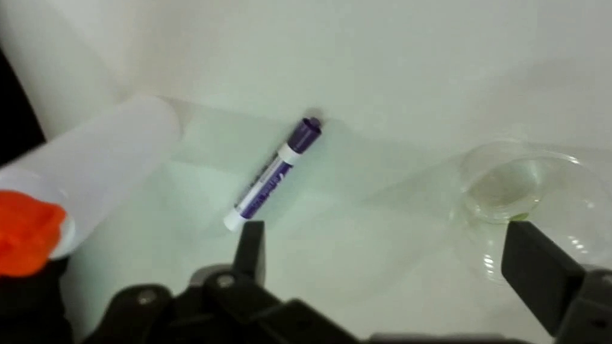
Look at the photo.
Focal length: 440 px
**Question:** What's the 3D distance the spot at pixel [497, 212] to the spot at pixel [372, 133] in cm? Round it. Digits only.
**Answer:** 13

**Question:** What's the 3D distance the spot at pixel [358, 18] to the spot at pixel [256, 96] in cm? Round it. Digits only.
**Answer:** 10

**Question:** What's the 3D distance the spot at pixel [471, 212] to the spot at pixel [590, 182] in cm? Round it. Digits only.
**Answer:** 9

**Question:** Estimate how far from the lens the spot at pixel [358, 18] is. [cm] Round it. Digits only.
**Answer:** 32

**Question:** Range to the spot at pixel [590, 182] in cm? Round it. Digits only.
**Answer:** 35

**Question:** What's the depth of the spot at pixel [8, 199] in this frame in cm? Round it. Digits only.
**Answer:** 20

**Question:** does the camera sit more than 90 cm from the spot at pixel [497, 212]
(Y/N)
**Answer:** N

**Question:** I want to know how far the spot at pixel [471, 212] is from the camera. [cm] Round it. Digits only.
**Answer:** 37

